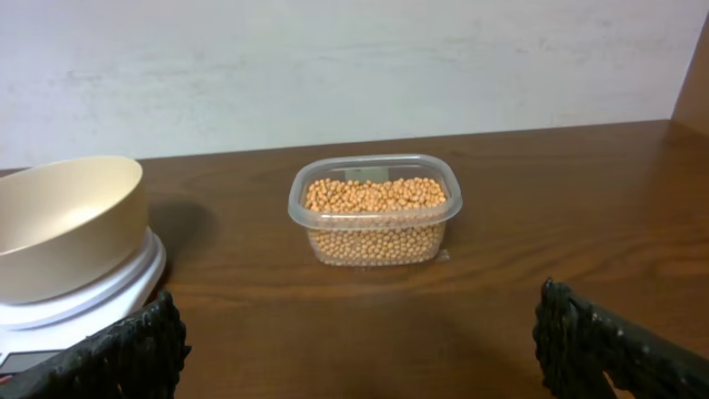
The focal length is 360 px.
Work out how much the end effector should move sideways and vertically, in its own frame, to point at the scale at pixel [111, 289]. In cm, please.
20.6 cm to the left, 12.7 cm down
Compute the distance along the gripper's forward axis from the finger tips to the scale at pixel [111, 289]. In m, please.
approximately 0.171 m
